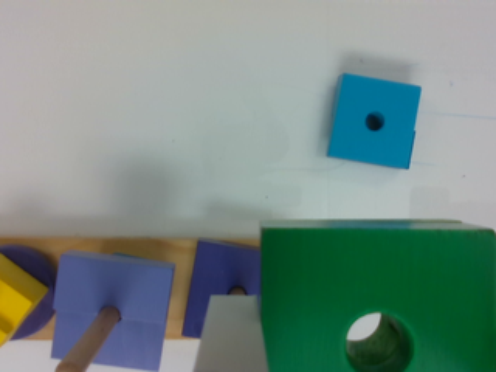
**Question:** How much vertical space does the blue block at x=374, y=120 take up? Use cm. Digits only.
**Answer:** 2.6

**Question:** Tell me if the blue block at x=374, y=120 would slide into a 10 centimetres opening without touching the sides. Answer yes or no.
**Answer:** Yes

